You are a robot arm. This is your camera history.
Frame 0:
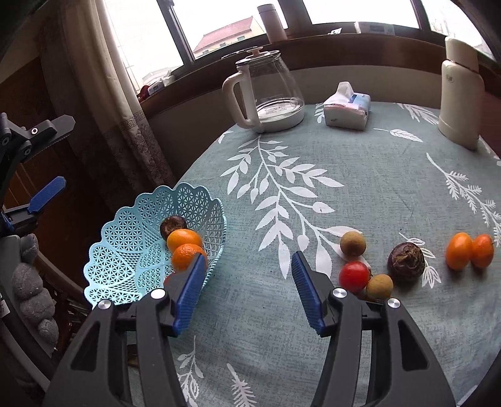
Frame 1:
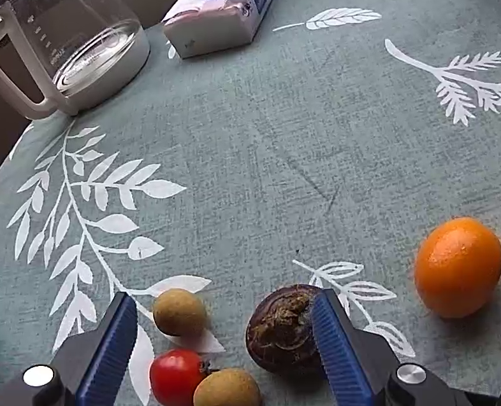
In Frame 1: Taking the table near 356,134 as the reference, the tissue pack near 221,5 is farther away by 11.2 cm.
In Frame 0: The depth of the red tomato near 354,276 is 14.4 cm.
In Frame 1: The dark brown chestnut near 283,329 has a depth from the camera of 15.4 cm.
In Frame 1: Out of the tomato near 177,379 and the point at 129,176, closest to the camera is the tomato near 177,379.
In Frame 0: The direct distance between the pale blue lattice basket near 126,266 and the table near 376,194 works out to 37.1 cm.
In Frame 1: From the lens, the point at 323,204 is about 21.5 cm away.
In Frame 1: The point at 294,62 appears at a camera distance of 30.6 cm.
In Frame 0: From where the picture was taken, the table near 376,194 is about 21.6 cm away.
